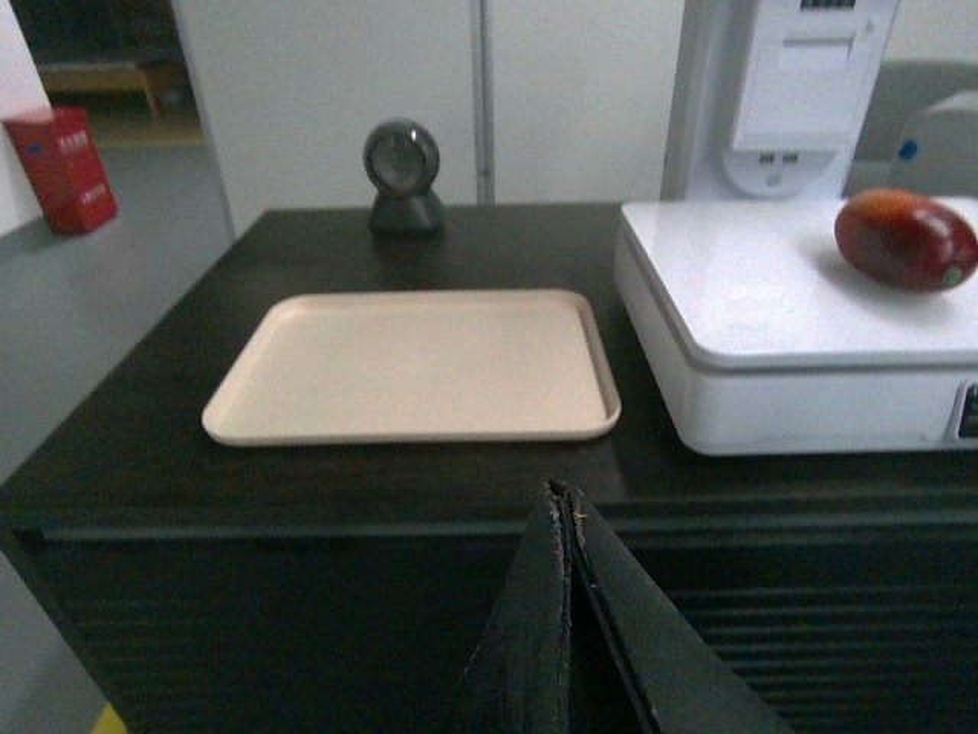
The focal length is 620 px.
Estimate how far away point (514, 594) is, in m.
0.076
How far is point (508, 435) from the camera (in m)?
0.425
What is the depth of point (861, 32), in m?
0.543
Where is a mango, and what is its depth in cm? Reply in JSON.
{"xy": [905, 239], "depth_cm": 39.0}
